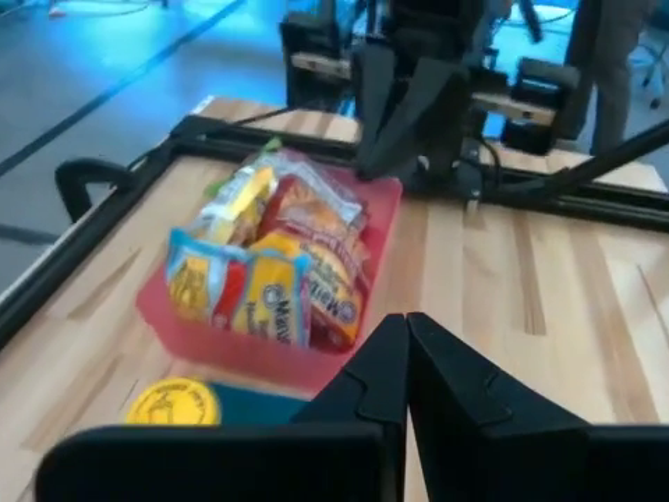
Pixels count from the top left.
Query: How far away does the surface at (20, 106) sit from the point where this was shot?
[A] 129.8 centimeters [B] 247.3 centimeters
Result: B
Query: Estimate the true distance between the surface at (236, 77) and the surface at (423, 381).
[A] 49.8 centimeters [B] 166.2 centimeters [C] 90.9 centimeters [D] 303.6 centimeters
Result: D
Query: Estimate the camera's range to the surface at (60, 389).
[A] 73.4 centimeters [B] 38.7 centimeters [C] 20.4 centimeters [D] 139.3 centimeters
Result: B
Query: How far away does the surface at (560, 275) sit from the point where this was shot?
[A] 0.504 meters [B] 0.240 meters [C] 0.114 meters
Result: A
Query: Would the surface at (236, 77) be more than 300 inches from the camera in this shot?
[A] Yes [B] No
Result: B
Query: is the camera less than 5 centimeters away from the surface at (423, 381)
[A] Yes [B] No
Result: B
